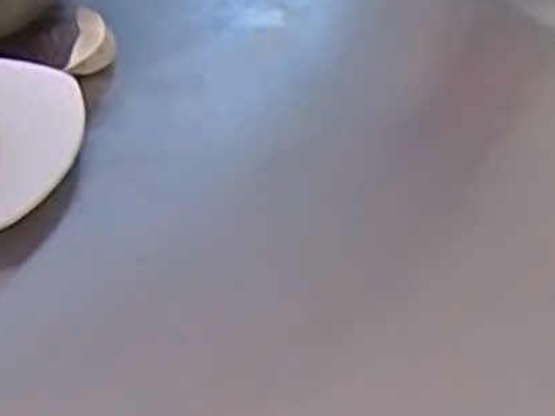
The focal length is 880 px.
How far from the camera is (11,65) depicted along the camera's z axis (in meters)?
0.690

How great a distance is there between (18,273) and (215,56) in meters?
0.245

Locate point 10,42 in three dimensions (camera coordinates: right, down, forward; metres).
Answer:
(-0.223, -0.141, 0.766)

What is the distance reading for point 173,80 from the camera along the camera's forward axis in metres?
0.713

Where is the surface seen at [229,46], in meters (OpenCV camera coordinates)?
(-0.040, -0.135, 0.736)

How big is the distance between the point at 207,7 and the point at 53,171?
261mm

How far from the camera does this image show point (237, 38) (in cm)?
74.4

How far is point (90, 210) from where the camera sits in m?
0.615

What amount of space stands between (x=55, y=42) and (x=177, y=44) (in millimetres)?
103

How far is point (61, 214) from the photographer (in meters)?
0.610

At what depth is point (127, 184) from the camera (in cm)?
62.6

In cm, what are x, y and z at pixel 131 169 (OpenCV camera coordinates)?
(-10.1, -2.8, 63.6)

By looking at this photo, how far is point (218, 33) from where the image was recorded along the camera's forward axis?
2.467ft

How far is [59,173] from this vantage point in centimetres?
60.7

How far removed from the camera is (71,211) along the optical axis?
614 millimetres
